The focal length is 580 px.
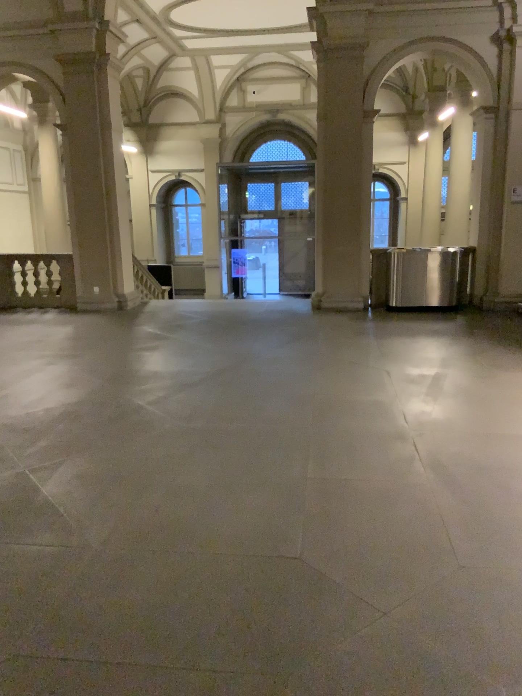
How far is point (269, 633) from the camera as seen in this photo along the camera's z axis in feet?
7.31

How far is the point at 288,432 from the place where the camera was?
431 cm

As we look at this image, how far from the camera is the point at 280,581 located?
254 centimetres

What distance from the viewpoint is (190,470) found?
12.1ft

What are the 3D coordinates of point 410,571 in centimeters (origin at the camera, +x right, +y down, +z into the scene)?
(67, 103, 259)

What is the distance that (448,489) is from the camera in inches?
132

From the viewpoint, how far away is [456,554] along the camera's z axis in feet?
8.87

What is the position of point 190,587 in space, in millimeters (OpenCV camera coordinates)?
(-301, 1069, 2514)

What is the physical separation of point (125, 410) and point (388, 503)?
2.46 meters

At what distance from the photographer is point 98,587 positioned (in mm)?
2518

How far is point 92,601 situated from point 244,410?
249cm

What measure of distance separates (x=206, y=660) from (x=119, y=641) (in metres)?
0.35

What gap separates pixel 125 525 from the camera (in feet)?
9.93

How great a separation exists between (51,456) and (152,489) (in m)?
0.92

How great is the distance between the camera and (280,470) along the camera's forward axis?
3668 millimetres

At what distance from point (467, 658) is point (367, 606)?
0.42 meters

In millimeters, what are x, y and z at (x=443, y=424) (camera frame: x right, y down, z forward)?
(1388, 635, 4398)
